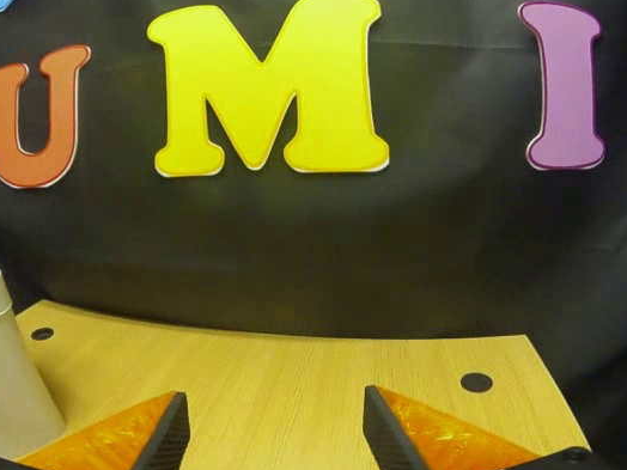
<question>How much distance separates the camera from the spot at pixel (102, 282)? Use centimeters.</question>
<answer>67.5 cm</answer>
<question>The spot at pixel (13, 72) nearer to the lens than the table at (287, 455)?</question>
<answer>nope</answer>
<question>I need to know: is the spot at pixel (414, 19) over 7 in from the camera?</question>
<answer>yep</answer>
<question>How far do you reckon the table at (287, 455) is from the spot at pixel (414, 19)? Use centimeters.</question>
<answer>68.6 cm</answer>
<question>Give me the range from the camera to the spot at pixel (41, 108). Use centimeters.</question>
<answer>54.0 cm</answer>
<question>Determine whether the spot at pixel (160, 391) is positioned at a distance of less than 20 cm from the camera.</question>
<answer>nope</answer>
